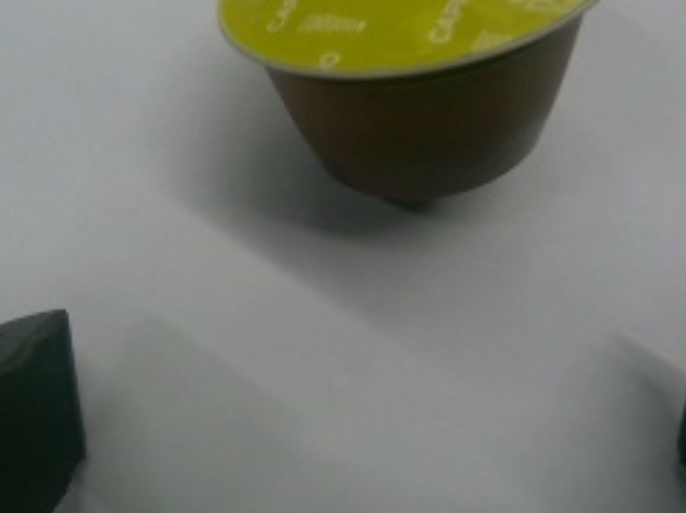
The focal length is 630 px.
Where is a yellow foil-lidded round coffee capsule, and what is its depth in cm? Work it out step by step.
Pixel: (340, 15)
Edges: (219, 14), (575, 14)
Size in pixels = 575 - 219 = 356 px
Real size ≈ 4.4 cm
Distance from the camera = focal length * real size / size in pixels = 630 * 4.4 / 356 = 7.8 cm
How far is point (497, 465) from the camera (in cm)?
9.7
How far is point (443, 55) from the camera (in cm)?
6.7
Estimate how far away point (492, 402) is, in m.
0.100
